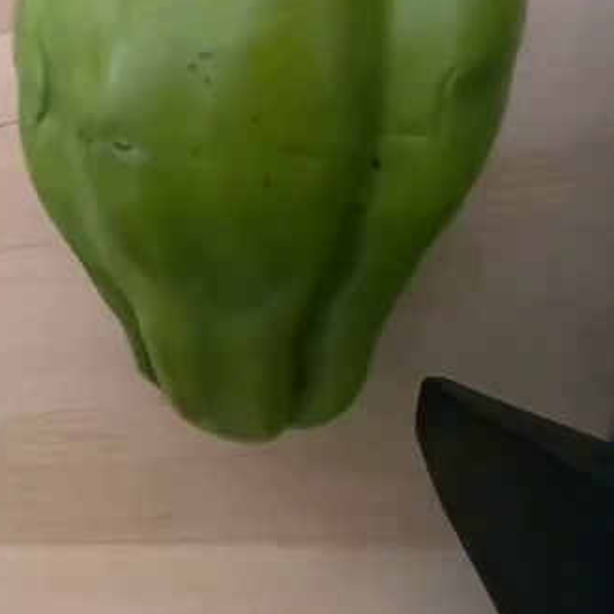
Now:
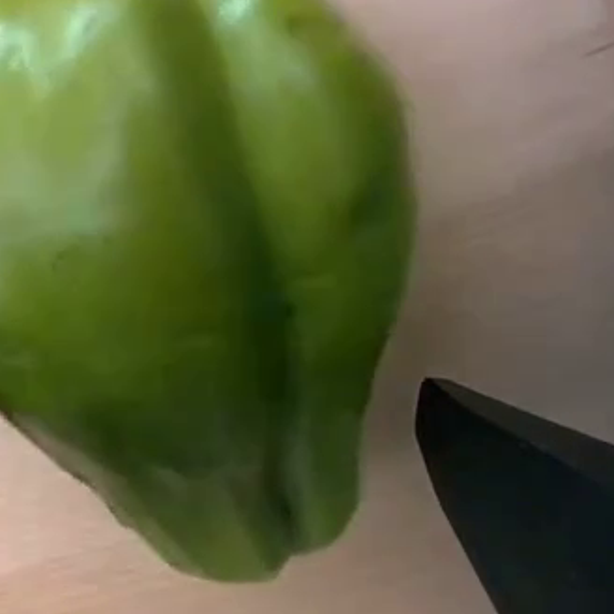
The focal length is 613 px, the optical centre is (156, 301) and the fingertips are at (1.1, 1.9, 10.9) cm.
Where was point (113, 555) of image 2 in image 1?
[113, 413]
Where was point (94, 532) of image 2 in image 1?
[101, 387]
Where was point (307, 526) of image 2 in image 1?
[314, 400]
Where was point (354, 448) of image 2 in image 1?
[376, 336]
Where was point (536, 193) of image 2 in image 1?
[593, 152]
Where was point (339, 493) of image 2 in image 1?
[352, 373]
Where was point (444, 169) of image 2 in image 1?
[519, 110]
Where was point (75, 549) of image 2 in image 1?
[77, 405]
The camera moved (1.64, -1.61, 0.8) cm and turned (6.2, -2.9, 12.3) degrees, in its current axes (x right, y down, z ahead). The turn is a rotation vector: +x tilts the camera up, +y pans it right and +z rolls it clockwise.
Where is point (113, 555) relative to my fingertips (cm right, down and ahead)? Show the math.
Same point in image 1: (113, 413)
Lens distortion: small
With the camera's turn undone = (113, 413) rotated by (-6.2, 2.9, -12.3) degrees = (176, 486)
Parallax in y = 486 − 555 = -69 px
Pixels from centre = 486 − 301 = 185 px
Depth = (focal length × move down − pixels from centre × move ahead) ÷ parallax = (613 × (-1.61) − 185 × 0.8) ÷ (-69) = (-986.93 − 148) ÷ (-69) = -1134.93 ÷ (-69) = 16.4 cm
Right of the camera = (x − centre x) × depth ÷ focal length = (113 − 156) × 16.4 ÷ 613 = -1.2 cm
Down from the camera = (y − centre y) × depth ÷ focal length = (555 − 301) × 16.4 ÷ 613 = 6.8 cm
Offset = (right, down, depth) − fingertips = (-1.2, 6.8, 16.4) − (1.1, 1.9, 10.9) = (-2.3, 4.9, 5.5) cm
Would closing now pinch that exact spot? no
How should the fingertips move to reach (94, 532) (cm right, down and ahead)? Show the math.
Same point in image 1: (101, 387)
Lens distortion: small
With the camera's turn undone = (101, 387) rotated by (-6.2, 2.9, -12.3) degrees = (158, 462)
Parallax in y = 462 − 532 = -70 px
Pixels from centre = 462 − 301 = 161 px
Depth = (focal length × move down − pixels from centre × move ahead) ÷ parallax = (613 × (-1.61) − 161 × 0.8) ÷ (-70) = (-986.93 − 128.8) ÷ (-70) = -1115.73 ÷ (-70) = 15.9 cm
Right of the camera = (x − centre x) × depth ÷ focal length = (94 − 156) × 15.9 ÷ 613 = -1.6 cm
Down from the camera = (y − centre y) × depth ÷ focal length = (532 − 301) × 15.9 ÷ 613 = 6.0 cm
Offset = (right, down, depth) − fingertips = (-1.6, 6.0, 15.9) − (1.1, 1.9, 10.9) = (-2.7, 4.1, 5.0) cm
Would closing now pinch that exact spot? no
